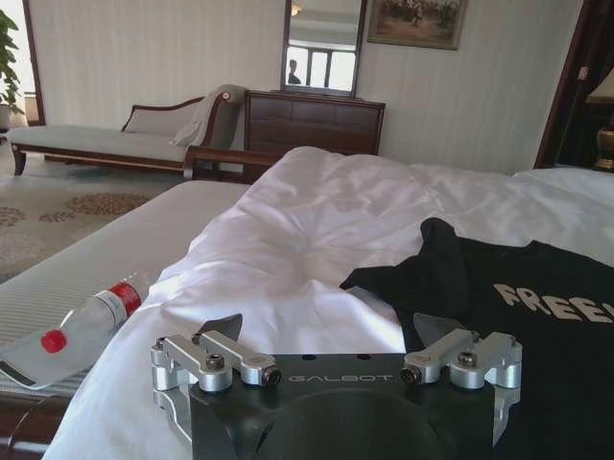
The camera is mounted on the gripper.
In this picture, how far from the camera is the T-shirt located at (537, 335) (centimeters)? 44.9 cm.
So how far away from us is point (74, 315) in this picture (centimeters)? It's 58.2 cm away.
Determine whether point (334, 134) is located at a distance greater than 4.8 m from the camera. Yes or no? No.
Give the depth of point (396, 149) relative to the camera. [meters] 3.671 m.
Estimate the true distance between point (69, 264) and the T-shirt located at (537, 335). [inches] Estimated: 36.3 in.
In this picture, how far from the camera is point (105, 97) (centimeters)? Its depth is about 365.4 cm.
